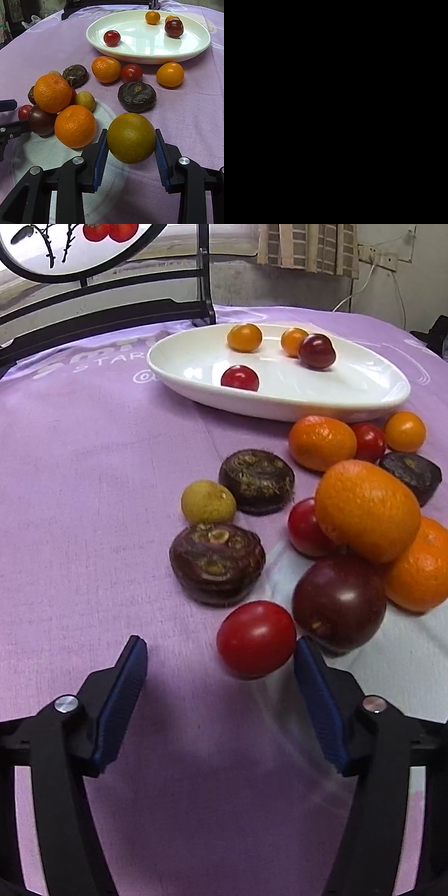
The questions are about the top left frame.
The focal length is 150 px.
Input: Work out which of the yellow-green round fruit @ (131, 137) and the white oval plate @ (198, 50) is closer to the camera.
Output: yellow-green round fruit
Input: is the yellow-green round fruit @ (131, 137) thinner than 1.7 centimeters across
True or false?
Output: False
